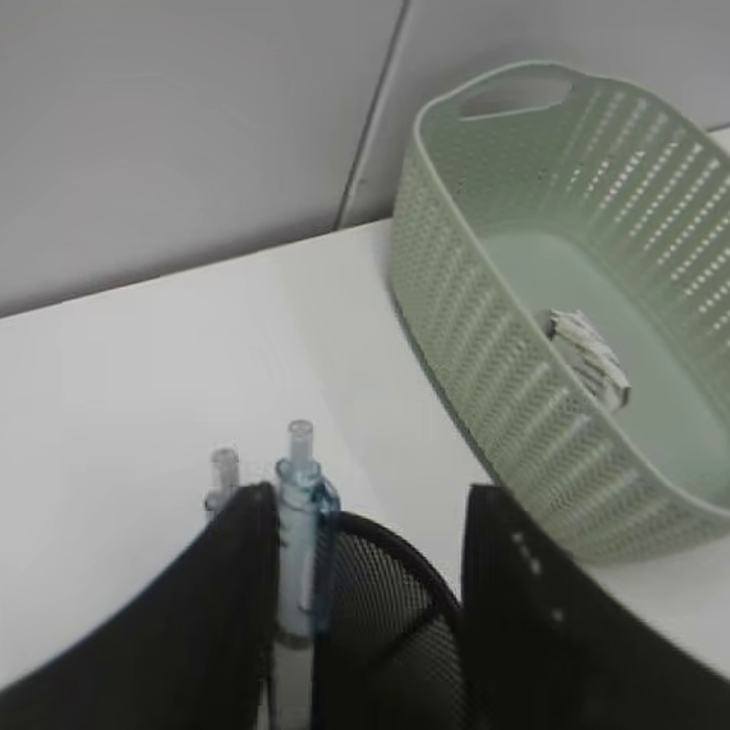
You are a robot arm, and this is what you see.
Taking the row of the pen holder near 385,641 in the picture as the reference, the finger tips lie above it.
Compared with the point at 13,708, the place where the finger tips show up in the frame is higher.
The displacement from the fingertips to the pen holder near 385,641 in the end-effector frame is 0.005 meters to the right, 0.066 meters down and 0.048 meters forward.
